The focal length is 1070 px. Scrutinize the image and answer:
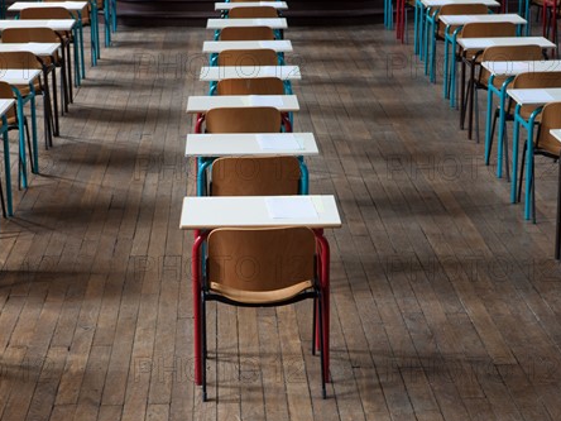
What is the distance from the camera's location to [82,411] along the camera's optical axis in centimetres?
418

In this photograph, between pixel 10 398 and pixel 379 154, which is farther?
pixel 379 154

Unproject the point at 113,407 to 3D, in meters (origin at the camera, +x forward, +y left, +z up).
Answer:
(4.21, 0.66, -0.78)

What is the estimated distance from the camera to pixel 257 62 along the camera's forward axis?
747 centimetres

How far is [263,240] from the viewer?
4.02 meters

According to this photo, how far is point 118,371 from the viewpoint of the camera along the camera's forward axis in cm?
452

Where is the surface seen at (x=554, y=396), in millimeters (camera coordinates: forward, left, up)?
(4300, -1093, -742)

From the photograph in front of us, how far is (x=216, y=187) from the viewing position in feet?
16.3

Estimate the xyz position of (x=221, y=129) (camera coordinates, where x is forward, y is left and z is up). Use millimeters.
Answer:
(5866, 323, 445)

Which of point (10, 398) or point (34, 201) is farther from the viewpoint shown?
point (34, 201)

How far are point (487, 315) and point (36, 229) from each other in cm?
271

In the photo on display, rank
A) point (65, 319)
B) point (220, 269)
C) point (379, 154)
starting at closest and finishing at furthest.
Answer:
point (220, 269) < point (65, 319) < point (379, 154)

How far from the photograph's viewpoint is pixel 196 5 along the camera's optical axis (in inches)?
545

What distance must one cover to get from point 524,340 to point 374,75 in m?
6.17

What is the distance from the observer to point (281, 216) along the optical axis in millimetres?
4247

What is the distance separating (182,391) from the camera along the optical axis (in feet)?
14.2

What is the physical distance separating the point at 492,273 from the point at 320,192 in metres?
1.69

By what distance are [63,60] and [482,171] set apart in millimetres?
3561

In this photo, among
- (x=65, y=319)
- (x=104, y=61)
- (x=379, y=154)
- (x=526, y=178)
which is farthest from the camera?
(x=104, y=61)

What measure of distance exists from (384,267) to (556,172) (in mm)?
2222

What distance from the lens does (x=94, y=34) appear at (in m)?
11.4

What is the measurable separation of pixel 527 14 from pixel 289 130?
6816 mm

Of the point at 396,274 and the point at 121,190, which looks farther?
the point at 121,190
